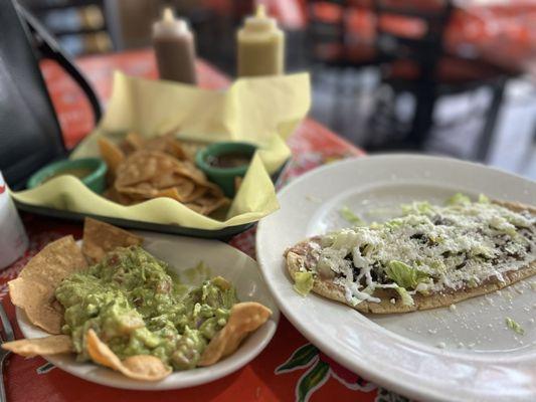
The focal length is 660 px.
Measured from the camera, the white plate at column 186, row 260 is 18 inches away.
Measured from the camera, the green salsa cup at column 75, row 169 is 22 inches away.
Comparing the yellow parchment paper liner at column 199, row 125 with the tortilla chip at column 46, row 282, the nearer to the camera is the tortilla chip.
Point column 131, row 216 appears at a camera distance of 19 inches.
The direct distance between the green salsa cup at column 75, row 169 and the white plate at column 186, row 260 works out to 6 inches.
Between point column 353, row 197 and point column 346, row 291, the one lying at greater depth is point column 353, row 197.
